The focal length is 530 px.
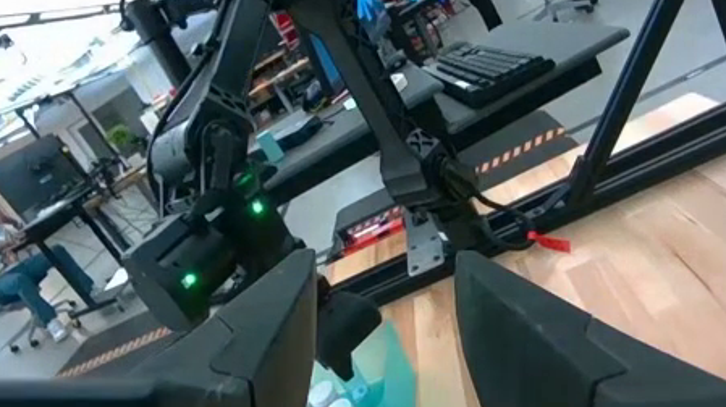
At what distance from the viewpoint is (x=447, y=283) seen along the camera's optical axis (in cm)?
65.2

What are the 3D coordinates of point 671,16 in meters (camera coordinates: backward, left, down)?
(-0.529, -0.310, -0.188)

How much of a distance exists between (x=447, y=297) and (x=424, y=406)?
6.07 inches

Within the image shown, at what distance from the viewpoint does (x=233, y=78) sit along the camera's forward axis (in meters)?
0.430

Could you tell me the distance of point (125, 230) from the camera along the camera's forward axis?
4.138 m

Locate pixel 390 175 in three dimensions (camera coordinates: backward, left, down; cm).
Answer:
(-61.8, -3.1, -3.4)

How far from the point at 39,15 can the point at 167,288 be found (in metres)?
4.229

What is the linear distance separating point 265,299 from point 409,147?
52.4cm

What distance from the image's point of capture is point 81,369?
341.4 centimetres

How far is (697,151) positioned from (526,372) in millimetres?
625

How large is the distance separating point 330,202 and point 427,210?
3.079 meters

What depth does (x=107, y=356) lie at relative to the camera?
11.163ft

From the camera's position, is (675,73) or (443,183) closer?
(443,183)

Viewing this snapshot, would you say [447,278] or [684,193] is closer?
[684,193]

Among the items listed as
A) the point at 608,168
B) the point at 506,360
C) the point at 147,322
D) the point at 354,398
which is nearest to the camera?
the point at 506,360

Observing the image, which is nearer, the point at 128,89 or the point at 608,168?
the point at 608,168

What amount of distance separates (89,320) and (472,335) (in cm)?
481.9

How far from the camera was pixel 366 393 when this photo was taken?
1.615 ft

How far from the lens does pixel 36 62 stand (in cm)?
442.3

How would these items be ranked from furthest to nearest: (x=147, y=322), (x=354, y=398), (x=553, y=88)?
(x=147, y=322)
(x=553, y=88)
(x=354, y=398)

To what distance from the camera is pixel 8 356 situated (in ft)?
14.713

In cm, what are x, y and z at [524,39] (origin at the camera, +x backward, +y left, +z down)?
(-110.6, -34.0, -34.8)

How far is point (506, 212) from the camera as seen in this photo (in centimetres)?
66.6
